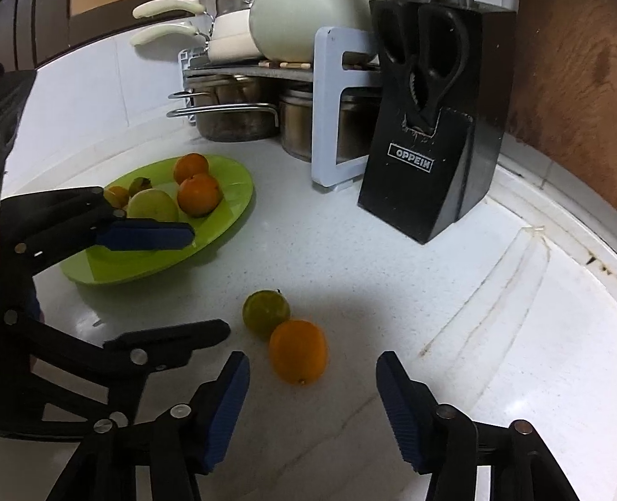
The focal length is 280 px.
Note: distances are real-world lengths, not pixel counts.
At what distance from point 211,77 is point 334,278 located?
1.126 feet

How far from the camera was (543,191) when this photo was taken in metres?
0.26

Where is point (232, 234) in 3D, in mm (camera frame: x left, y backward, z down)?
(66, -238, -15)

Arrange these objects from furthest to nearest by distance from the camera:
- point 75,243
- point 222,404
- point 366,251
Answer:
1. point 366,251
2. point 75,243
3. point 222,404

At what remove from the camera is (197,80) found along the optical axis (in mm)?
343

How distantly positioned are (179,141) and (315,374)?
47.2 cm

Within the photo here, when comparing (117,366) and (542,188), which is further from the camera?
(542,188)

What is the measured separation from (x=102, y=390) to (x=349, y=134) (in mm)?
324

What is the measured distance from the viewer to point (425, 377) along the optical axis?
0.14 meters

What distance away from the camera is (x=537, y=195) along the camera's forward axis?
0.26 m

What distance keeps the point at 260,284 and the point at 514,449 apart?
17.8 centimetres

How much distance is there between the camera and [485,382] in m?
0.14

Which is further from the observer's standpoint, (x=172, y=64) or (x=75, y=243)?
(x=172, y=64)

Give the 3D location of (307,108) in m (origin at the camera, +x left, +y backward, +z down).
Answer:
(0.002, -0.299, -0.166)

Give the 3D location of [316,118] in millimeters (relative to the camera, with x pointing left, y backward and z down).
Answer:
(-7, -228, -116)

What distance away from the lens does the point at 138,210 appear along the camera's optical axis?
0.20m

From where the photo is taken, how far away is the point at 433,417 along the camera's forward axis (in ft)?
0.22

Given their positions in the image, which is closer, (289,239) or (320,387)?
(320,387)

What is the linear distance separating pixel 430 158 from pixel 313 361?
0.17 meters

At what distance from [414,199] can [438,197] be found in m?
0.02

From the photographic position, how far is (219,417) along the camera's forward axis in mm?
71

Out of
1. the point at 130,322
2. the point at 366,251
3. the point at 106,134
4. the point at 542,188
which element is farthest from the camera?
the point at 106,134

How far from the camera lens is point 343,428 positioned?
12.3 cm
